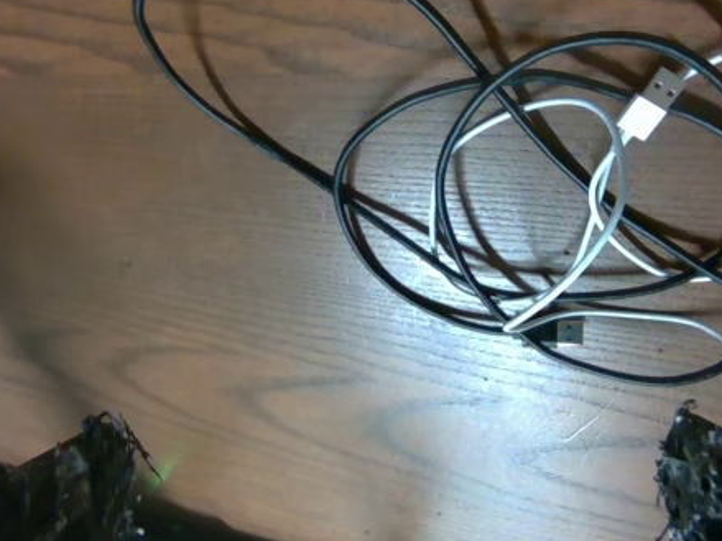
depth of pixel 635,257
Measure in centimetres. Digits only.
23.8

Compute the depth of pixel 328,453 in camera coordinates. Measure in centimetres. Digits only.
38.1

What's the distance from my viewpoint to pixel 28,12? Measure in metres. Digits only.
0.290

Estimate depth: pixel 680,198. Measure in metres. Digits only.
0.225

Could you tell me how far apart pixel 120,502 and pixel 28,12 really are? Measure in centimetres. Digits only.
29.7

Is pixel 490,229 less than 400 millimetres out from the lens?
Yep.

